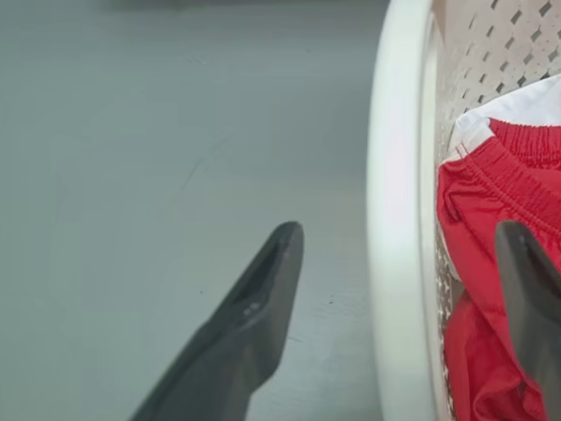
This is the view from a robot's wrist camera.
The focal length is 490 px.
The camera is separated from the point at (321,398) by 23.8 cm.
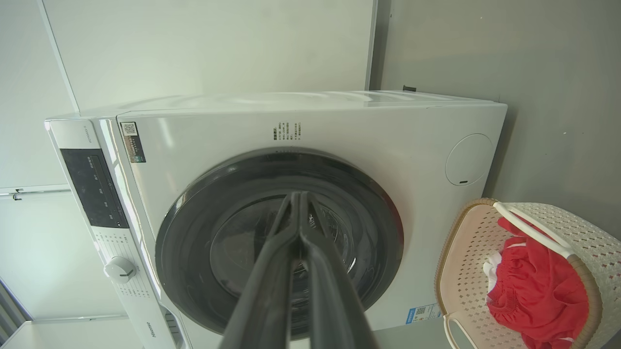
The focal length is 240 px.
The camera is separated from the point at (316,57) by 95.1 cm.
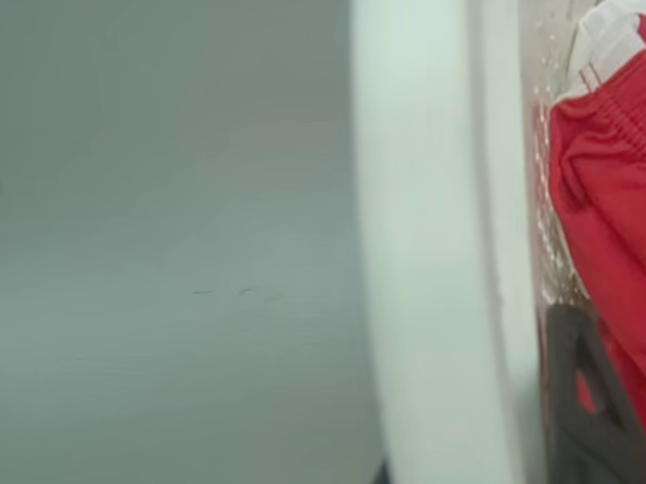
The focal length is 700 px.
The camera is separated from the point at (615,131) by 14.2 cm.
